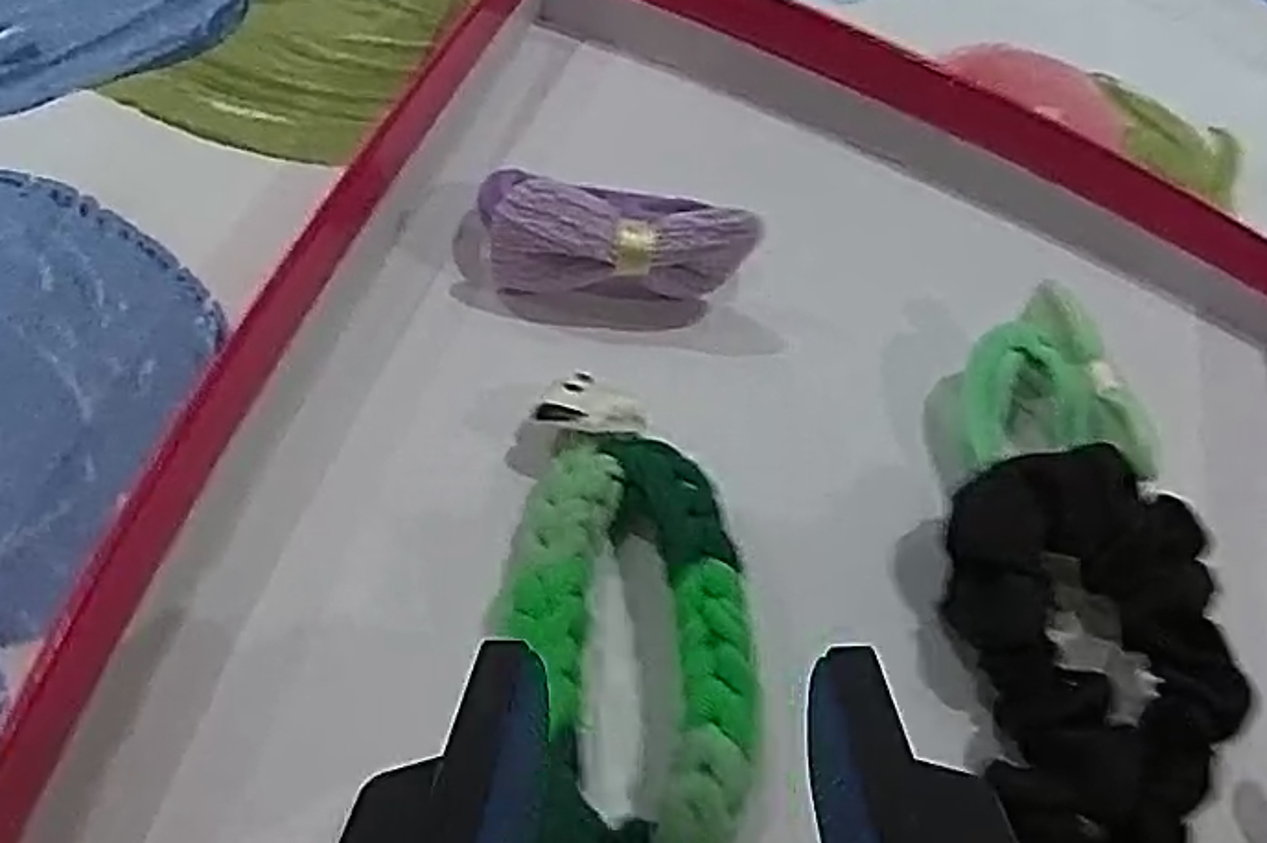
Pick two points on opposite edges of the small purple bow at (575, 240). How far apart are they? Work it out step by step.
Physical size ≈ 4.7 cm
Opposite edges: (483, 225), (735, 268)
Size in the image = √((735 - 483)² + (268 - 225)²) = 256 px
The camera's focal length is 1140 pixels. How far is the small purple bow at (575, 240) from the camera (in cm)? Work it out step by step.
Distance = focal length × physical size / size in the image = 1140 × 4.7 / 256 = 20.9 cm
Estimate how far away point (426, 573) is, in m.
0.17
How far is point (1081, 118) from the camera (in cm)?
27.4
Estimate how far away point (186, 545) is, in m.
0.15
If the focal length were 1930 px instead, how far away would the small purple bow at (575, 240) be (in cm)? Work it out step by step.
Distance = focal length × physical size / size in the image = 1930 × 4.7 / 256 = 35.4 cm
